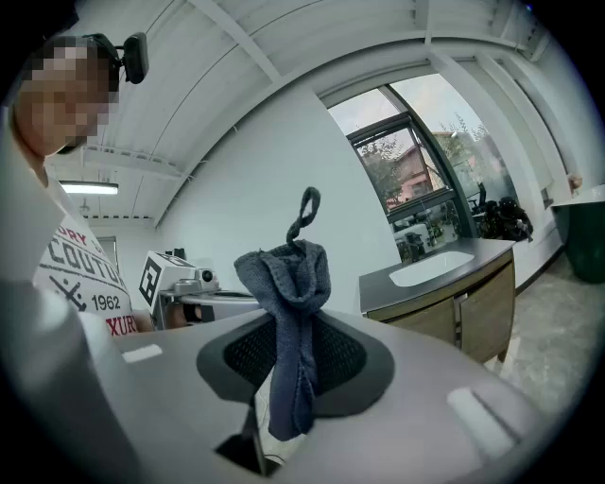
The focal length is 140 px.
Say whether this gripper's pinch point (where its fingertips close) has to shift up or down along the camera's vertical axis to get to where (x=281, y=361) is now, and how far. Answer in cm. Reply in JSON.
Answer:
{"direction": "down", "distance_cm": 4.0}

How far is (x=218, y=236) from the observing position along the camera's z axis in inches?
63.48

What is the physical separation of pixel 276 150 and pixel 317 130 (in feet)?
1.40

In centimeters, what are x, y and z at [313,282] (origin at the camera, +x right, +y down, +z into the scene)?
(0.9, 2.7, 8.6)

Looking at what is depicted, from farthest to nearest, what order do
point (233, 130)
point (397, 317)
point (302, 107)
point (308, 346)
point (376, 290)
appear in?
1. point (233, 130)
2. point (302, 107)
3. point (376, 290)
4. point (397, 317)
5. point (308, 346)

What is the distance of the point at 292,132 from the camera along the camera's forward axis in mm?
1170

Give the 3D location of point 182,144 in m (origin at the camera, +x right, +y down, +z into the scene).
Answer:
(-1.567, -1.272, 1.375)

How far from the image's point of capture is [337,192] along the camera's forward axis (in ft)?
3.42

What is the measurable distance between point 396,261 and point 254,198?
4.457 feet

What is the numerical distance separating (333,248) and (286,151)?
0.97m

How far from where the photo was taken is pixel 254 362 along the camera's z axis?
0.07 meters

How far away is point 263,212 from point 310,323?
4.337ft

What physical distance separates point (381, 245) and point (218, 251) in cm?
173.2

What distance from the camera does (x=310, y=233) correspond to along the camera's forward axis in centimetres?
113.8

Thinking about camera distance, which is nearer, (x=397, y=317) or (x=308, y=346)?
(x=308, y=346)

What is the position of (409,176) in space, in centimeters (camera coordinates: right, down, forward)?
(105.4, -59.7, 109.7)

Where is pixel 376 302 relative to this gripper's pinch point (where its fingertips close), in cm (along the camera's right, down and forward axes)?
(32.8, 21.5, 41.4)

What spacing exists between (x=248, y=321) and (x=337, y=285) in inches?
42.99

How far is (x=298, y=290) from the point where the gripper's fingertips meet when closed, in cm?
2.6

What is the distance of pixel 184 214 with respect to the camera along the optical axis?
6.503 feet

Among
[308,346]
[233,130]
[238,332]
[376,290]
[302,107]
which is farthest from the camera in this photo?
[233,130]

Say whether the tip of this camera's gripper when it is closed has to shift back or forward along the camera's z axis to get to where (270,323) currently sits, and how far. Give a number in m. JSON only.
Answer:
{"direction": "back", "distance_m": 0.023}

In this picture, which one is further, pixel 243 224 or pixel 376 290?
pixel 243 224

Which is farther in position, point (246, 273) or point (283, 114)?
point (283, 114)

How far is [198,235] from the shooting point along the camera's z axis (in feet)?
5.93

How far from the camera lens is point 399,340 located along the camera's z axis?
0.05 m

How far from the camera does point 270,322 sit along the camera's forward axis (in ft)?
0.28
